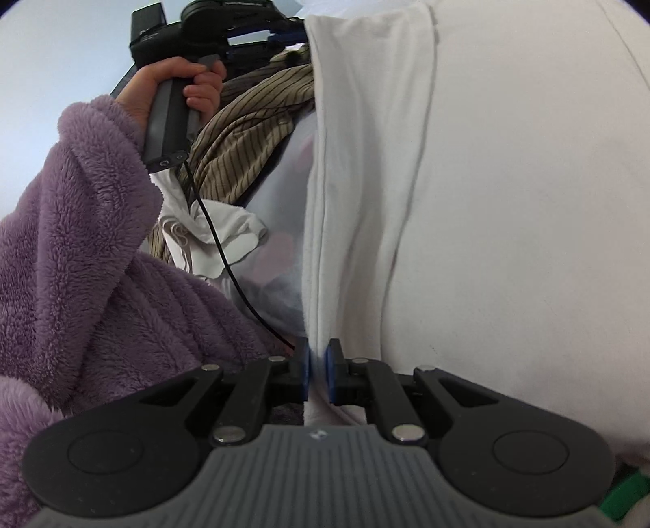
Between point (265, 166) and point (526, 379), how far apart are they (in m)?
0.402

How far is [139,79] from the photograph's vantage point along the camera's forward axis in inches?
7.50

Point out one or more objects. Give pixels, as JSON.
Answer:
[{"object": "fluffy purple sleeve", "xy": [81, 227]}]

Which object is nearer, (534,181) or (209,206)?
(534,181)

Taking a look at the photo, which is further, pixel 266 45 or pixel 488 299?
pixel 266 45

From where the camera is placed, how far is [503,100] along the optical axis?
15.4 cm

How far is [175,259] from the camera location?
0.473 m

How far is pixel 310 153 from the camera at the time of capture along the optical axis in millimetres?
323

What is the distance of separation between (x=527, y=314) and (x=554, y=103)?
0.135 m

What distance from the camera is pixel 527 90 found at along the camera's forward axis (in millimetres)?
142

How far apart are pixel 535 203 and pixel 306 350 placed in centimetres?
13.5

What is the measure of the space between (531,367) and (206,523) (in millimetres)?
136

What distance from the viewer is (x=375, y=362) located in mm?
98

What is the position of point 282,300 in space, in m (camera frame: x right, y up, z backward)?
(-0.033, -0.024, -0.272)

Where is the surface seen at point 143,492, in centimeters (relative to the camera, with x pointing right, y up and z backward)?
(-3.0, -3.7, -3.5)

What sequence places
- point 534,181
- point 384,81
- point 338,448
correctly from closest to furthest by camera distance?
1. point 338,448
2. point 534,181
3. point 384,81

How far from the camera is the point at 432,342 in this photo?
0.490 ft

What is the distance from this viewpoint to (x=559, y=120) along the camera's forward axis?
0.121 meters
